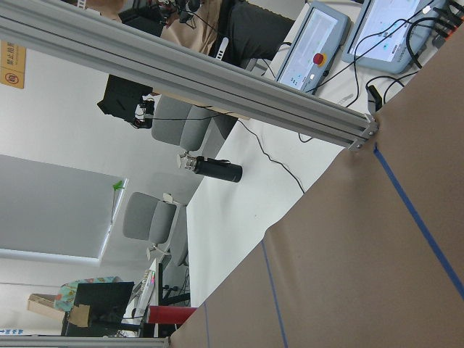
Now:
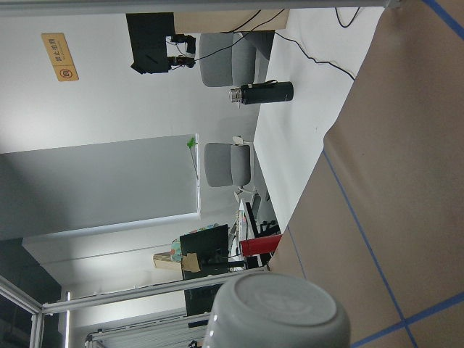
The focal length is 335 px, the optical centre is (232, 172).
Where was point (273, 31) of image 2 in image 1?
[236, 118]
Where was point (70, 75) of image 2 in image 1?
[16, 82]
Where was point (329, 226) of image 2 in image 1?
[250, 314]
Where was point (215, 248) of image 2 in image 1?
[113, 305]
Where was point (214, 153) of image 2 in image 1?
[139, 203]
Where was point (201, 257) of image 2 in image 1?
[93, 311]
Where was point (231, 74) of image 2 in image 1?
[181, 135]
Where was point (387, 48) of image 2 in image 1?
[340, 177]
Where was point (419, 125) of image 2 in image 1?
[354, 248]
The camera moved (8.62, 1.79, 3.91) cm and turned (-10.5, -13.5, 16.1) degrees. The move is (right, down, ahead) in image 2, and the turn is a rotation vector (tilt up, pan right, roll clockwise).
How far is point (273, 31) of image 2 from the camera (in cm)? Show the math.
In image 1: (236, 118)
Lens distortion: small
Corrected for the turn = (236, 118) rotated by (10.5, 13.5, -16.1) degrees = (292, 40)
Parallax in x = 292 - 273 = 19 px
Pixels from centre = 292 - 232 = 60 px
Depth = (focal length * move right - pixels from centre * move ahead) / parallax = (335 * 8.62 - 60 * 3.91) / 19 = (2887.7 - 234.6) / 19 = 2653.1 / 19 = 139.6 cm
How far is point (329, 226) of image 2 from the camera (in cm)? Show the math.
In image 1: (250, 314)
Lens distortion: small
Corrected for the turn = (250, 314) rotated by (10.5, 13.5, -16.1) degrees = (358, 231)
Parallax in x = 358 - 329 = 29 px
Pixels from centre = 358 - 232 = 126 px
Depth = (focal length * move right - pixels from centre * move ahead) / parallax = (335 * 8.62 - 126 * 3.91) / 29 = (2887.7 - 492.66) / 29 = 2395.04 / 29 = 82.6 cm
